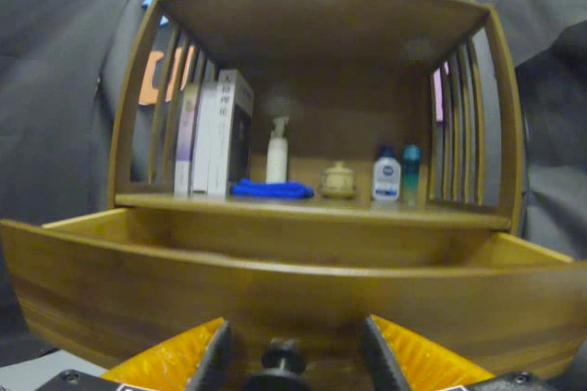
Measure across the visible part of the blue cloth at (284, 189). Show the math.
True size ≈ 14.6 cm
Endpoints: (234, 186), (312, 191)
Size in the image = √((312 − 234)² + (191 − 186)²) = 78 px
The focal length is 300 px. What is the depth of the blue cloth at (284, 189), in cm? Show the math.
Depth = focal length × true size ÷ size in the image = 300 × 14.6 ÷ 78 = 56.2 cm
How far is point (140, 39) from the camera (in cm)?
34.1
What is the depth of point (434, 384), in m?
0.080
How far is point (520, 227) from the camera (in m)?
0.807
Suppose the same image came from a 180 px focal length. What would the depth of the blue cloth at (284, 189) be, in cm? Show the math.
Depth = focal length × true size ÷ size in the image = 180 × 14.6 ÷ 78 = 33.7 cm
